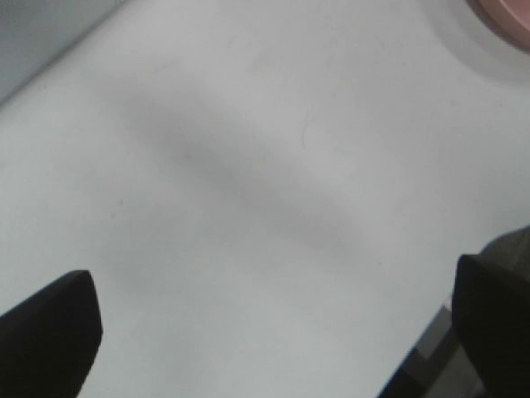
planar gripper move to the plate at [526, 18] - right by 22 cm, then up by 7 cm
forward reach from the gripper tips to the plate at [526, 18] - 30 cm
